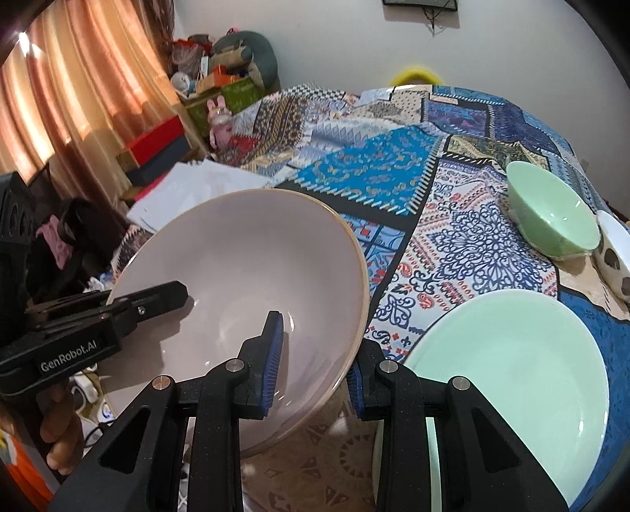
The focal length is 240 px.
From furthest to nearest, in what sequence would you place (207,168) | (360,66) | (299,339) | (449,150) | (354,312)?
(360,66), (207,168), (449,150), (299,339), (354,312)

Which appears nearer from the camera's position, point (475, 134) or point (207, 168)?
point (475, 134)

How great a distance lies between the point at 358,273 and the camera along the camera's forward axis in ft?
0.337

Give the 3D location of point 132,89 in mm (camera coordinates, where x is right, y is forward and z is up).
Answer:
(-1103, 930, 1081)

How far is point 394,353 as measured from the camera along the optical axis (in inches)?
6.25

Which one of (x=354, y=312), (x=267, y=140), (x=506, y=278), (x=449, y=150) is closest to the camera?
(x=354, y=312)

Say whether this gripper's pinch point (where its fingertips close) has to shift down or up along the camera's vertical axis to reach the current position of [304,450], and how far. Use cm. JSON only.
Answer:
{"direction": "down", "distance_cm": 8.4}

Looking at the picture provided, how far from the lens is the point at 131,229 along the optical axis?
52.6 cm

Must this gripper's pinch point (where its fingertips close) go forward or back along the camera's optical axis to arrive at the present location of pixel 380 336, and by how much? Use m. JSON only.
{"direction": "forward", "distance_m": 0.041}

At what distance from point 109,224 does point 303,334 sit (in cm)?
153.9

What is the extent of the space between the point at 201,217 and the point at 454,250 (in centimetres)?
21.9

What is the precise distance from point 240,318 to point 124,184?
1.502 metres

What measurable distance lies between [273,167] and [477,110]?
61.4 cm

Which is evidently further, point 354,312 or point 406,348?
point 406,348

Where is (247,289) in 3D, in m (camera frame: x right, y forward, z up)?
(-0.042, 0.163, -0.019)

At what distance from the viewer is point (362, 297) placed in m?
0.093

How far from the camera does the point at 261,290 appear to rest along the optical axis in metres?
0.160

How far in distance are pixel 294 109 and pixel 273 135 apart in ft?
0.407

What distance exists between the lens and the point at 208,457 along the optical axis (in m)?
0.040

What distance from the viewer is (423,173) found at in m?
0.297

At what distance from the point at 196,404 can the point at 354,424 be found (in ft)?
0.355

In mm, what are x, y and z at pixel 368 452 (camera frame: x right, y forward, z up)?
(37, 111, -116)

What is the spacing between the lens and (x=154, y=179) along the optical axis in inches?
29.23

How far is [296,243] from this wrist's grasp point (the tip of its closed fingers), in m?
0.051

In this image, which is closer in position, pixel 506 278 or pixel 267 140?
pixel 506 278

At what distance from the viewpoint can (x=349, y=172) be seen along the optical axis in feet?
1.059

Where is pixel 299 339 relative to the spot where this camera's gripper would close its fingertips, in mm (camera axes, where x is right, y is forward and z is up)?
(-6, 1, -6)
